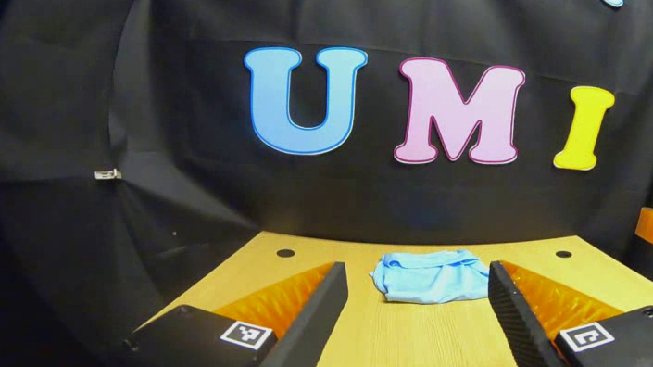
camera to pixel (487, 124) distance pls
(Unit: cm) 70.1 cm
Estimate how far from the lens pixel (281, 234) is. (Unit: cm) 98.2 cm
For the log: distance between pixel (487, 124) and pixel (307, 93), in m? 0.493 m
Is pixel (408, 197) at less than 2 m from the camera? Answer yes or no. yes
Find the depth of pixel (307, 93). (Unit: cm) 75.3 cm
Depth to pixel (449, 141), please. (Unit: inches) 28.9 in
